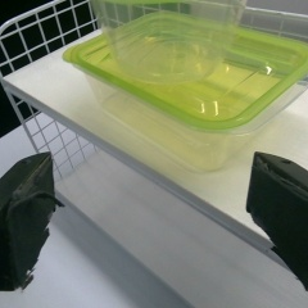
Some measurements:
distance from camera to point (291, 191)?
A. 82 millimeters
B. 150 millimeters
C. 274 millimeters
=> A.
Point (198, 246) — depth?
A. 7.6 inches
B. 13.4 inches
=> B.
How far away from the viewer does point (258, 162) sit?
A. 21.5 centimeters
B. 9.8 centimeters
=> B.
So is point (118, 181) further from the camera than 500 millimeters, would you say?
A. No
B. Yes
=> A.
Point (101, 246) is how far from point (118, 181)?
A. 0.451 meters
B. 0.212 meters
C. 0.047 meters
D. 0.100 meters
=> D.
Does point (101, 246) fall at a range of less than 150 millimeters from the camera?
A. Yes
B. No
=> B.
